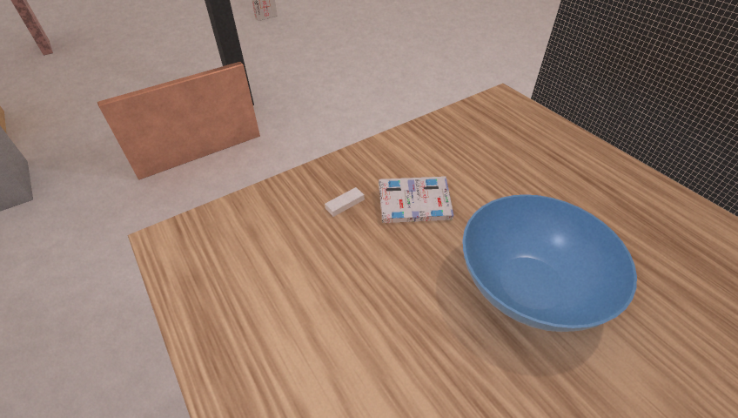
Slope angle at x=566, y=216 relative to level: 68 degrees
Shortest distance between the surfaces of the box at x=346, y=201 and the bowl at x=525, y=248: 17 centimetres
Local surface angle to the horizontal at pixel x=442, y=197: 11 degrees
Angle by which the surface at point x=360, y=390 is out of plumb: 90 degrees
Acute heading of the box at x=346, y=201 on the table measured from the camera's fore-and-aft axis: 53 degrees
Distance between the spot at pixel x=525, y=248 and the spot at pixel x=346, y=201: 26 centimetres
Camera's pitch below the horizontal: 46 degrees
